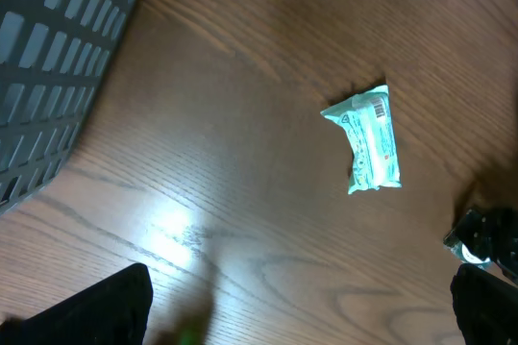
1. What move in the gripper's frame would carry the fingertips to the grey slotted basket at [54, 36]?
left by 15.1 cm, up by 6.4 cm, forward by 13.8 cm
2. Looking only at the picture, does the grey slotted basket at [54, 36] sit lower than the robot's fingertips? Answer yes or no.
no
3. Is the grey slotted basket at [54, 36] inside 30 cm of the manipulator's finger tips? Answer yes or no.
yes
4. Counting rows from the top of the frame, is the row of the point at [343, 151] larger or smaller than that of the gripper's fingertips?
smaller
